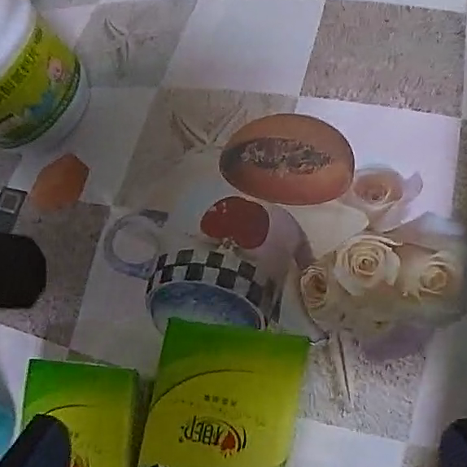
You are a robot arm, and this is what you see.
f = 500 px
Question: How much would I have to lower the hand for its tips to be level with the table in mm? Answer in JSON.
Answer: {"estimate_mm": 37}

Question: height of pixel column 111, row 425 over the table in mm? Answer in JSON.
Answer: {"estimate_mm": 23}

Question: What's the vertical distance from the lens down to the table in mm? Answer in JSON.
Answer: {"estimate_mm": 168}

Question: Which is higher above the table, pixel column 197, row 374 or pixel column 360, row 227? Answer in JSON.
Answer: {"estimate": "pixel column 197, row 374"}

